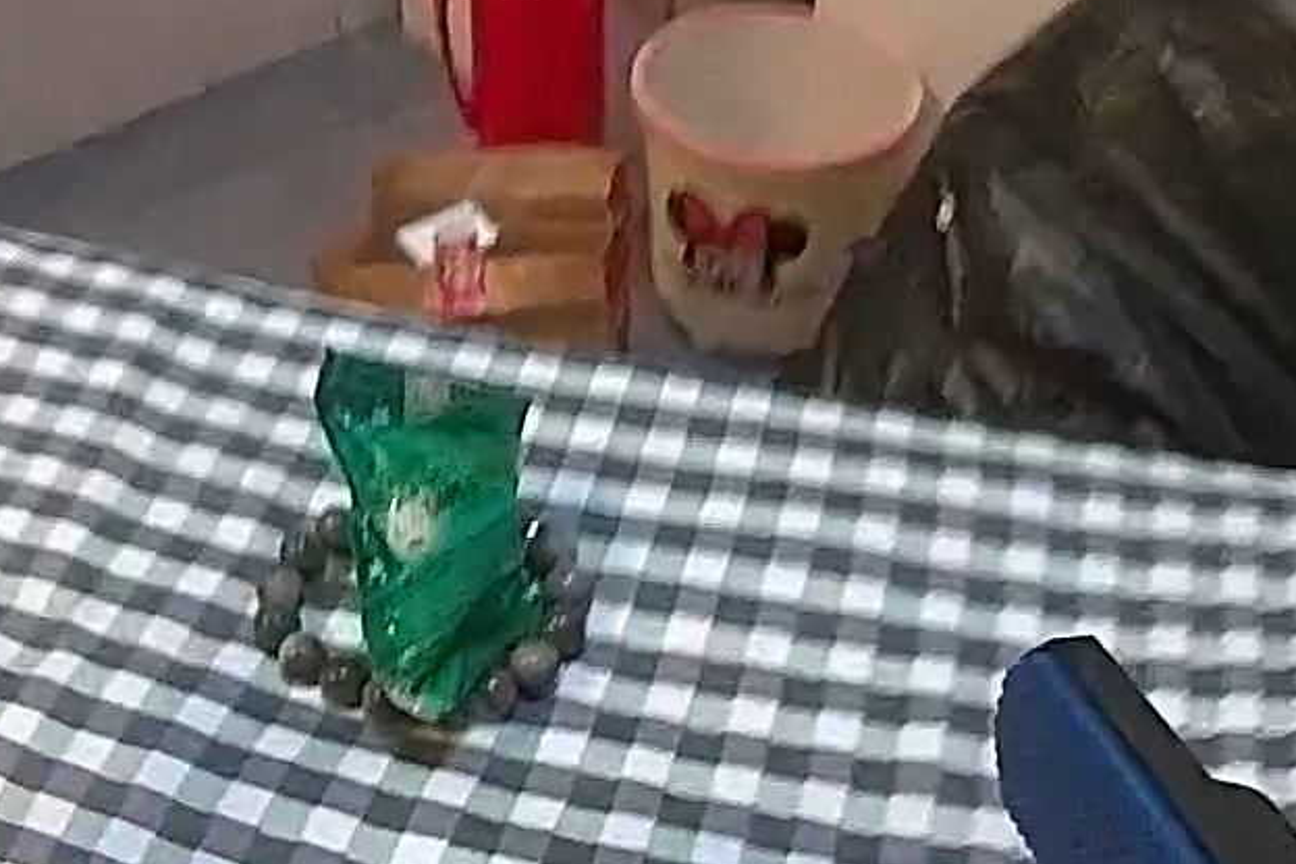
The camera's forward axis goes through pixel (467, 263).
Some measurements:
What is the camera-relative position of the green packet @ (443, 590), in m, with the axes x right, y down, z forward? -0.006, 0.073, 0.281
